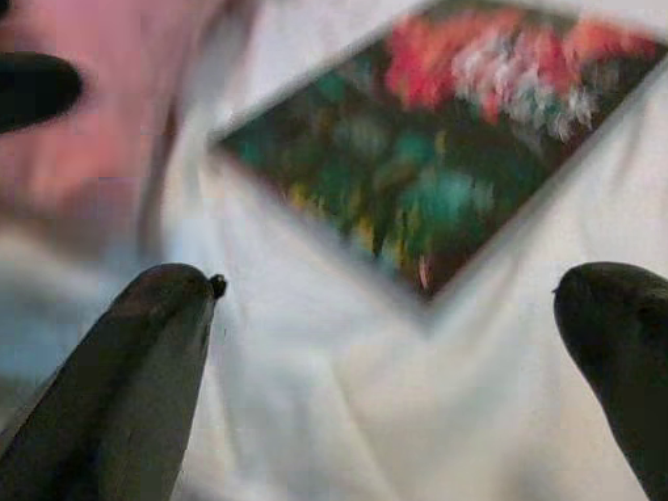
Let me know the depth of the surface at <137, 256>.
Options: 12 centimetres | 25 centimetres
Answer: 25 centimetres
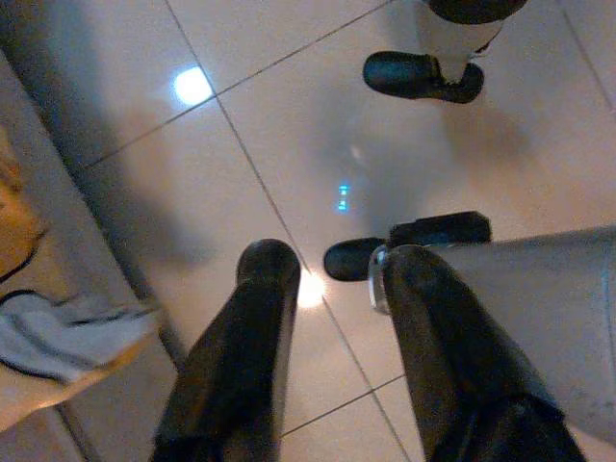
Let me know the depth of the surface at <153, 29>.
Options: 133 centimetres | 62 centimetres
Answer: 62 centimetres
